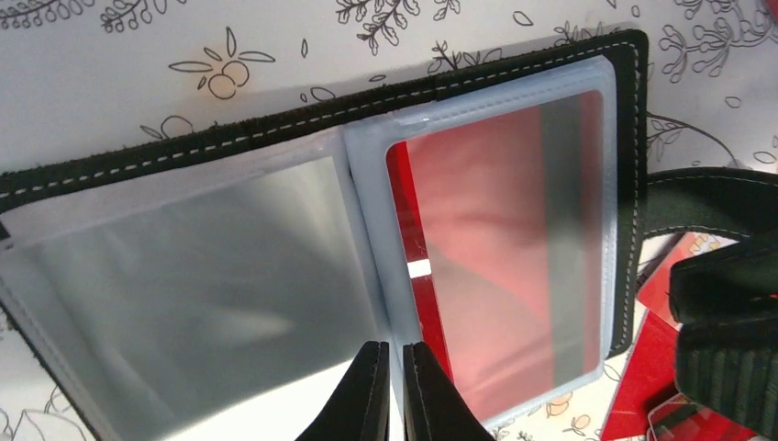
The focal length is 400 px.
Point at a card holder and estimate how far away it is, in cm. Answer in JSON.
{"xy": [209, 261], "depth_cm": 8.5}
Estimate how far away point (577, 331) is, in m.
0.12
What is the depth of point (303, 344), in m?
0.10
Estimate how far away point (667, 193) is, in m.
0.12
